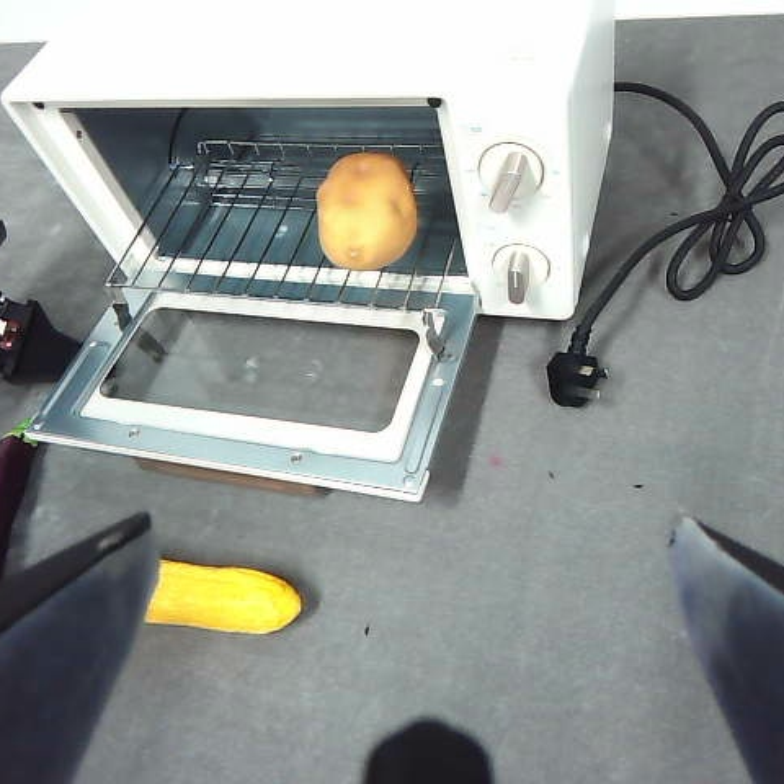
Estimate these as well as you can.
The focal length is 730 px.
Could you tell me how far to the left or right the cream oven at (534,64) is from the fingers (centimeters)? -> Measured left/right from the fingertips, the cream oven at (534,64) sits 6.1 centimeters to the right.
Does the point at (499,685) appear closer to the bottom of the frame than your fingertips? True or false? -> True.
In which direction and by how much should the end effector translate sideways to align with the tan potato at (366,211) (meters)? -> The left/right gap between the gripper fingers and the tan potato at (366,211) measures 0.029 meters to the left.
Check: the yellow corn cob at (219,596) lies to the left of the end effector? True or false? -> True.
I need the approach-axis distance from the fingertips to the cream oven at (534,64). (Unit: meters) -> The fingertips would draw even with the cream oven at (534,64) after a forward move of 0.298 meters.
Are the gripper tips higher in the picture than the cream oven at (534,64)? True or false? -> False.
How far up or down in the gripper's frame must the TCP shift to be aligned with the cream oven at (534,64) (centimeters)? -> For the arm to point straight at the cream oven at (534,64), its up/down shift in the tool frame is 9.1 centimeters up.
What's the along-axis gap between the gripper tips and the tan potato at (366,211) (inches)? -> Along the gripper's pointing direction, the tan potato at (366,211) lies ahead of the fingertips by 13.3 inches.
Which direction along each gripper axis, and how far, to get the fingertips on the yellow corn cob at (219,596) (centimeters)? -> The fingertips will meet the yellow corn cob at (219,596) after a gripper-frame move of 11.2 centimeters to the left, 19.2 centimeters down and 23.7 centimeters forward.
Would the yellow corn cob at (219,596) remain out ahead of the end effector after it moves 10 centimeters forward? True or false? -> True.
